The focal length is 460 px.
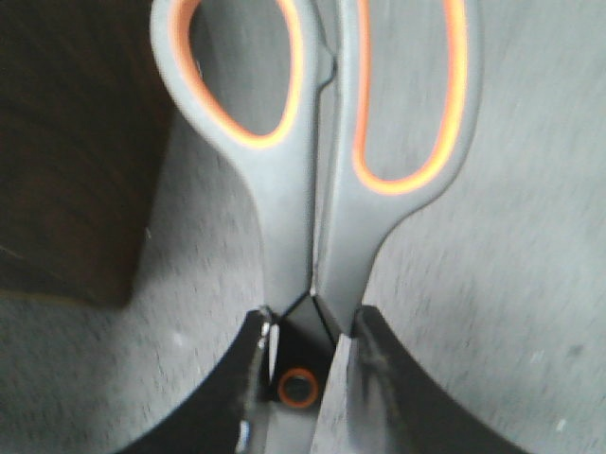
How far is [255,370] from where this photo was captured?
3.30 inches

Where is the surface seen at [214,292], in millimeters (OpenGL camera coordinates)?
(-62, -51, -311)

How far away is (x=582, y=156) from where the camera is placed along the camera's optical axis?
0.352 m

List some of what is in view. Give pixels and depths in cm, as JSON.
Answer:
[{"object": "scissors", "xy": [285, 218], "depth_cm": 11.3}]

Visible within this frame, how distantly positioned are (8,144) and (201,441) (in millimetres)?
159

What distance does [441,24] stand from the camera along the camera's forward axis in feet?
1.316

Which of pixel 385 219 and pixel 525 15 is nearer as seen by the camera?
pixel 385 219

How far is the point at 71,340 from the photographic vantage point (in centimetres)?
29.9

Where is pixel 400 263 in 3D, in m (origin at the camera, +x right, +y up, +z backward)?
(0.064, -0.032, -0.319)

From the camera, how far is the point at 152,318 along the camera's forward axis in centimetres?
30.4

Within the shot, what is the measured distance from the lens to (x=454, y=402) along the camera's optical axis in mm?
75

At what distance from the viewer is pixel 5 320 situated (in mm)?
303

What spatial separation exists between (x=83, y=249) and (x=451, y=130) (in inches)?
7.82

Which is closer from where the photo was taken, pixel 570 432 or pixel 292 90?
pixel 292 90

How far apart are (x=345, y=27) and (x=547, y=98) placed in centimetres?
32.5

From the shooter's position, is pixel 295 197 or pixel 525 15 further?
pixel 525 15

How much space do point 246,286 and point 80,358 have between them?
0.112 meters

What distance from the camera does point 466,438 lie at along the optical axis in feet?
0.212
